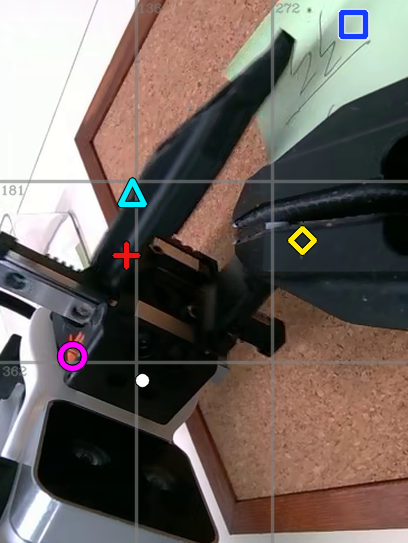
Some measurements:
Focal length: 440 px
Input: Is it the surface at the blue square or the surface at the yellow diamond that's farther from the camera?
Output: the surface at the blue square
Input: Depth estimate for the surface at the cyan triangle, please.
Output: 12.4 cm
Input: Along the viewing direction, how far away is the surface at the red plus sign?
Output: 12.5 cm
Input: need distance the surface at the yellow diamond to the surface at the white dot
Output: 7.2 cm
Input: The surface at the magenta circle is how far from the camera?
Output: 12.4 cm
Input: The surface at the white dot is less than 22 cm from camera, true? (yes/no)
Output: yes
